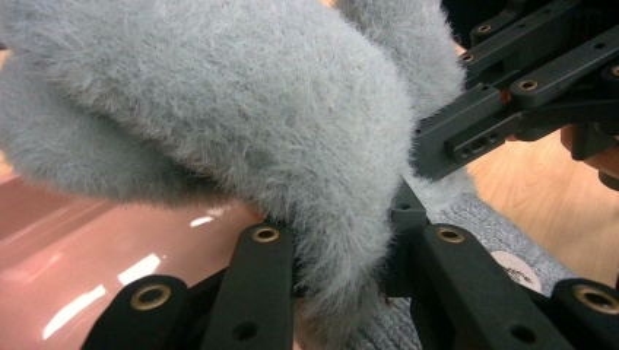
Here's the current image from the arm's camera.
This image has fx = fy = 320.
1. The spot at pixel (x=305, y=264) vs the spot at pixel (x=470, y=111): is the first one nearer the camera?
yes
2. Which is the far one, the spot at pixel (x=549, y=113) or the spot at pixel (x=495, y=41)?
the spot at pixel (x=495, y=41)
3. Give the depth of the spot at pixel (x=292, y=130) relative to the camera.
around 0.074 metres
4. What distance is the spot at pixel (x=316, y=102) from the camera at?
around 0.075 metres
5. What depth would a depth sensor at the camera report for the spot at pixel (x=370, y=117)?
around 0.080 metres
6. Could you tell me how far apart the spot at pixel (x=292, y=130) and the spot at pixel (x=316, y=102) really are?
around 0.009 metres
